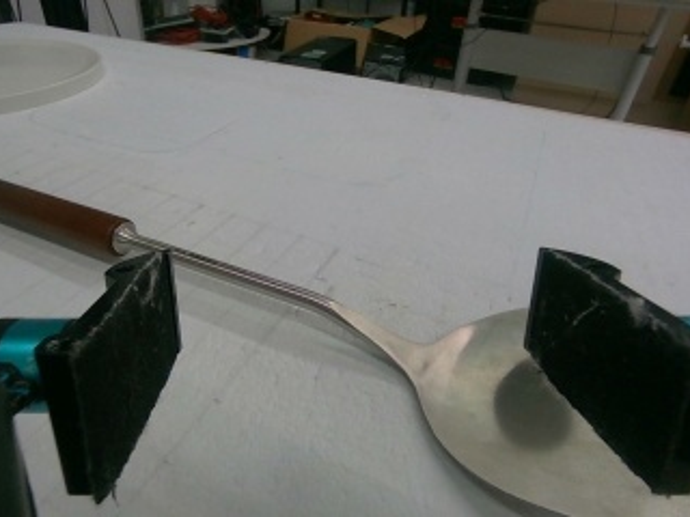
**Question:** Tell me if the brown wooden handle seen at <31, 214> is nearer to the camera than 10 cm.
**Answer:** Nope

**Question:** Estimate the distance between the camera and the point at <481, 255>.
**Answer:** 22.4 cm

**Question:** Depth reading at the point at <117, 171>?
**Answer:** 26.5 cm

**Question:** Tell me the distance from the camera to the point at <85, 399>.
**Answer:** 6.1 cm

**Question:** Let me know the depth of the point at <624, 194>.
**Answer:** 28.3 cm

